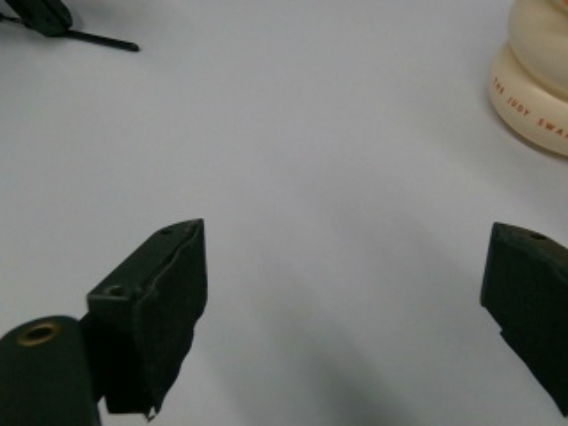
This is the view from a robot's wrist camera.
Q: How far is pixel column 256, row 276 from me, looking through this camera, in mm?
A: 172
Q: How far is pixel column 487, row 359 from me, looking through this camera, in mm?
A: 138
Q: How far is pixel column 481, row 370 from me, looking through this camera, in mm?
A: 136
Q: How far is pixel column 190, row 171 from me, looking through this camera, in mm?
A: 215
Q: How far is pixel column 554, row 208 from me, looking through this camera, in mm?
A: 172
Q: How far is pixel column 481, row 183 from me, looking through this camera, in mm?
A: 185
